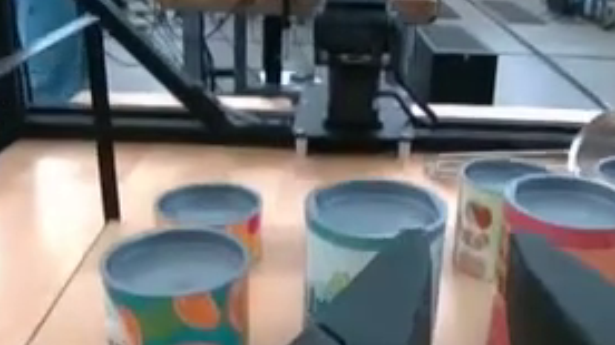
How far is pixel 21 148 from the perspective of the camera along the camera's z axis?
2.555 ft

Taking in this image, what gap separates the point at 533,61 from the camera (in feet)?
10.921

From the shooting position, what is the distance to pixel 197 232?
1.162ft

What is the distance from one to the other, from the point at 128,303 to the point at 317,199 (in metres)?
0.091

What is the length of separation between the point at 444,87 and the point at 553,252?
213.9 cm

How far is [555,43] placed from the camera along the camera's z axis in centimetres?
368.5

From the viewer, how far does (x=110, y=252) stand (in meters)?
0.331

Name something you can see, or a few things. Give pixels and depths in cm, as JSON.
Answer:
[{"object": "cans", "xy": [177, 312], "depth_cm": 30.9}]

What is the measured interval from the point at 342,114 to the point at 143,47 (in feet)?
0.689

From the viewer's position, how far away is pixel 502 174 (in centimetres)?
45.4

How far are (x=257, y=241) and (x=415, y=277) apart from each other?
0.360 metres

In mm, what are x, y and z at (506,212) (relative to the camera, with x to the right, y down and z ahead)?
(94, 19, 332)

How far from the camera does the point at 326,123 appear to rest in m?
0.779

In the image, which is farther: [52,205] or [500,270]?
[52,205]

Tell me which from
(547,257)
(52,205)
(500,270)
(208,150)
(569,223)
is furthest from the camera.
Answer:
(208,150)

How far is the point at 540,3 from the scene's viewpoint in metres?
4.302

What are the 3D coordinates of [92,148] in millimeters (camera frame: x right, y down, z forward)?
(-218, -26, 783)
